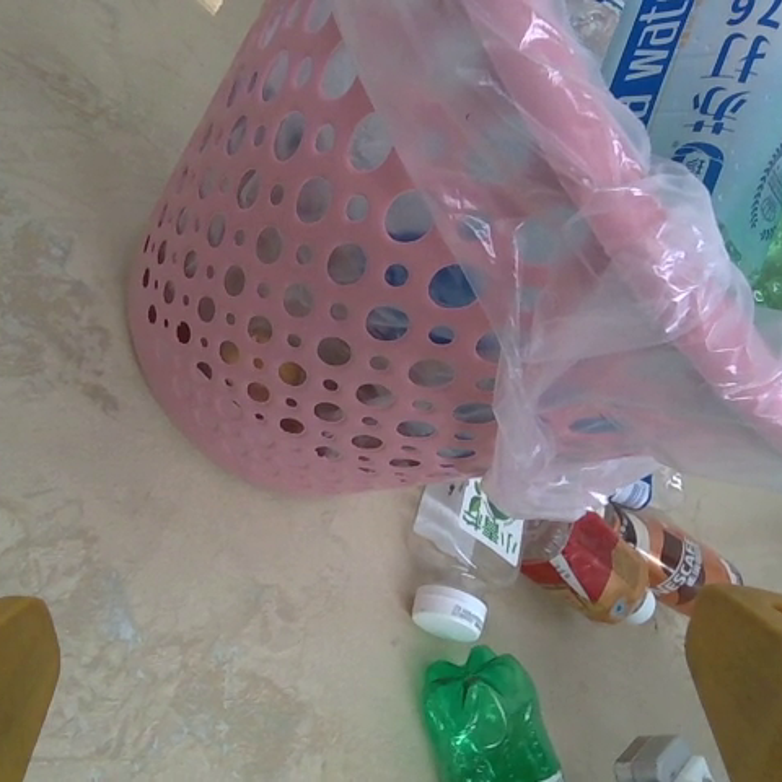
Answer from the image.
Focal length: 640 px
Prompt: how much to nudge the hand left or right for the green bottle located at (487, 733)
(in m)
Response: right by 0.067 metres

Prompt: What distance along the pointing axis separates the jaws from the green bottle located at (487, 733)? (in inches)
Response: 6.1 inches

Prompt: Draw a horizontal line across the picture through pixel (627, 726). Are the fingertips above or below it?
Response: above

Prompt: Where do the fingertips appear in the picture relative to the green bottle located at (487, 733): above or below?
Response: above

